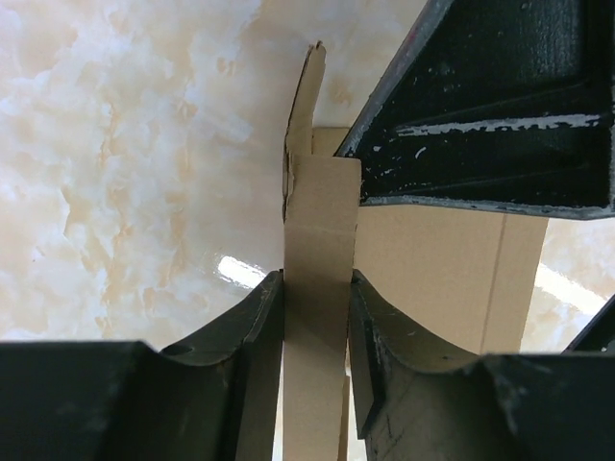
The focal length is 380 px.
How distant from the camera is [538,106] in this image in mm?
83

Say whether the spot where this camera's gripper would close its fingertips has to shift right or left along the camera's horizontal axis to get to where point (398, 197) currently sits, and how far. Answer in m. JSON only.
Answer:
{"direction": "right", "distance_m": 0.026}

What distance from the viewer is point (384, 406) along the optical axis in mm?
68

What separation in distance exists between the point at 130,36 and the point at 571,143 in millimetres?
188

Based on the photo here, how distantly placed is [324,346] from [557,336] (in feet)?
0.620

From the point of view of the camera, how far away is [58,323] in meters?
0.226

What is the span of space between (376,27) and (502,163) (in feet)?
0.386

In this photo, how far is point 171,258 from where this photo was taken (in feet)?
0.703

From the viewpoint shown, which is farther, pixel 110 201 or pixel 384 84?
pixel 110 201

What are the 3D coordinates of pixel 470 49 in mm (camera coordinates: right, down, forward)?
(36, -41, 84)

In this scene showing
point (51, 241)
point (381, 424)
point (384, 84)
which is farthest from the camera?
point (51, 241)

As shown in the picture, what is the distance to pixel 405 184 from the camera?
0.368ft

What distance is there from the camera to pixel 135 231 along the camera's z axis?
0.209 m

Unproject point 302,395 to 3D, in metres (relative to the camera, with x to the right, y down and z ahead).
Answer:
(-0.004, 0.062, 0.140)

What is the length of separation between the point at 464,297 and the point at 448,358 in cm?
20.1

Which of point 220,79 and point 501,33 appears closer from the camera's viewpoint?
point 501,33

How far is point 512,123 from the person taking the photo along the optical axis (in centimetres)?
8.7

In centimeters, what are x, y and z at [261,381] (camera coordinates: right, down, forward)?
(-1.2, 3.6, 8.9)

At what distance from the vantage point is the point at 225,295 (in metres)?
0.223

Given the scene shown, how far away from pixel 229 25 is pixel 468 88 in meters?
0.133

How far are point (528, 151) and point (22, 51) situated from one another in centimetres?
22.1

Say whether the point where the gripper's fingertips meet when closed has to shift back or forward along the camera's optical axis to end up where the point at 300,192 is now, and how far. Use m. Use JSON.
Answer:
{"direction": "back", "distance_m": 0.031}

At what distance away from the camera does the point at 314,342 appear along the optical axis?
133mm

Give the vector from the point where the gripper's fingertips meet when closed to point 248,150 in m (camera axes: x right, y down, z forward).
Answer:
(-0.034, -0.061, 0.047)

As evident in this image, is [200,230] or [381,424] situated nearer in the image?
[381,424]

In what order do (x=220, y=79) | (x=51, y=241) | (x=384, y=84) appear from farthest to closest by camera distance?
(x=51, y=241) → (x=220, y=79) → (x=384, y=84)

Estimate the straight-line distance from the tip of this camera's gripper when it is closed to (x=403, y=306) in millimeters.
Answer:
97
